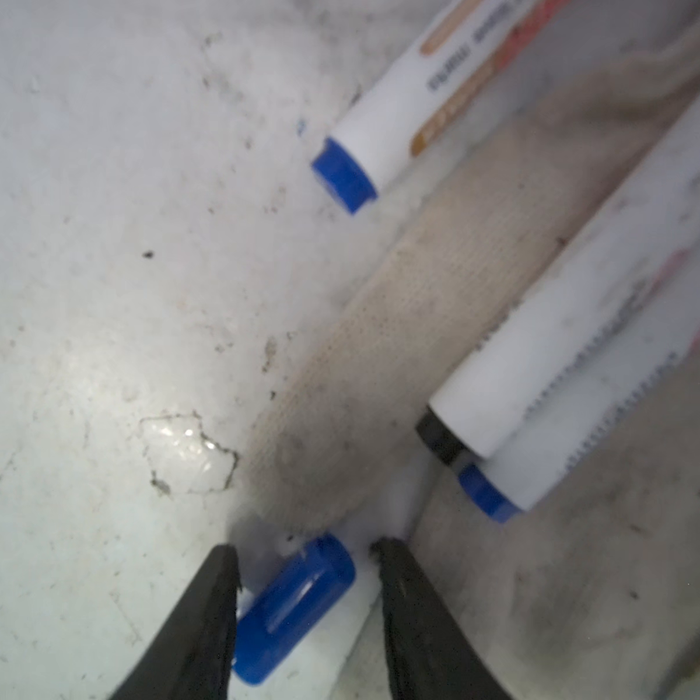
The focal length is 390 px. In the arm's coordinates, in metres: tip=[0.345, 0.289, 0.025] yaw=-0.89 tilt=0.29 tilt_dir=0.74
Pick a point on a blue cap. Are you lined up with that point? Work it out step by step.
Blue cap: pixel (291, 611)
Spot straight below the gripper: (300, 563)
Error right in the image ≈ -0.002 m
Error up in the image ≈ -0.006 m
Image right, in the arm's axes = (cos(yaw), sin(yaw)) = (cos(-0.89), sin(-0.89)) = (0.629, -0.777)
Image up, in the arm's axes = (-sin(yaw), cos(yaw)) = (0.777, 0.629)
Move = error right × image right + error up × image up = -0.002 × (0.629, -0.777) + (-0.006) × (0.777, 0.629) = (-0.006, -0.002) m
Target = tip + move = (0.345, 0.289) + (-0.006, -0.002) = (0.339, 0.287) m
Distance to move = √((-0.006)² + (-0.002)²) = 0.006 m
Lined up (within 0.02 m)? 0.006 < 0.02, so yes
